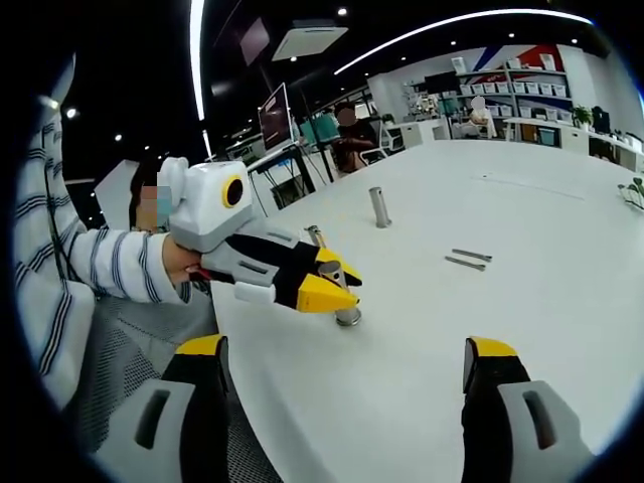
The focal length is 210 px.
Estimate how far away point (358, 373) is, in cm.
15.2
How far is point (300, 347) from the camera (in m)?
0.193
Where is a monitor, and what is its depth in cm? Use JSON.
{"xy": [274, 113], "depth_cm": 71.2}
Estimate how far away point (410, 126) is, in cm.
291.0
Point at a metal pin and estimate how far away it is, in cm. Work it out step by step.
Pixel: (383, 220)
Endpoints: (376, 187), (384, 227)
Size in the image = sqrt((384 - 376)^2 + (227 - 187)^2) = 41 px
Real size: about 6.6 cm
Distance from the camera = focal length * real size / size in the image = 210 * 6.6 / 41 = 33.8 cm
